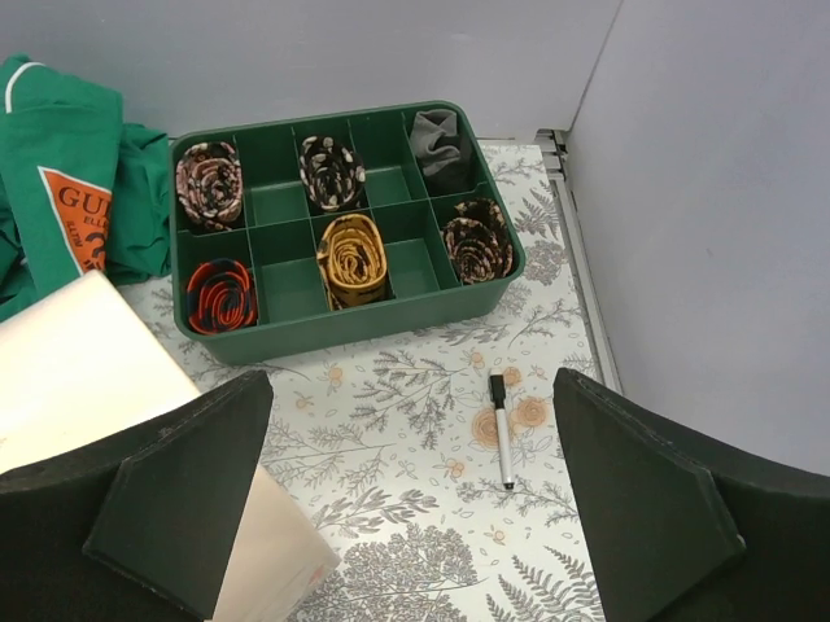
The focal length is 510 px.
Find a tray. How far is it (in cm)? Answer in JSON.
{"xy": [326, 334], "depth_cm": 46.5}
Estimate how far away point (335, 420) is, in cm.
46.6
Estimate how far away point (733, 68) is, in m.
0.37
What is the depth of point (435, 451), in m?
0.46
